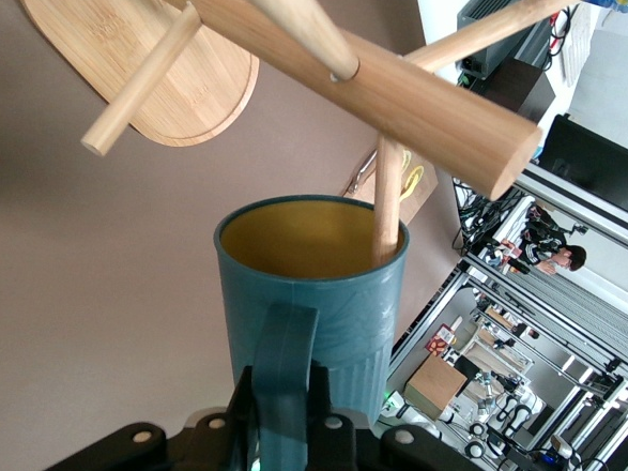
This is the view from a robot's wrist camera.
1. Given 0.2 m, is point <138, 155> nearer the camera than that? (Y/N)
N
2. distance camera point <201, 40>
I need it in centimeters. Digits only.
33.9
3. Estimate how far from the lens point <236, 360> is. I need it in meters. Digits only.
0.172
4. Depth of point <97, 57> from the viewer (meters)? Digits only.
0.289
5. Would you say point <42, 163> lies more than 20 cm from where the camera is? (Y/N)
Y
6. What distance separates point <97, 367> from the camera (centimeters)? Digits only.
48.3
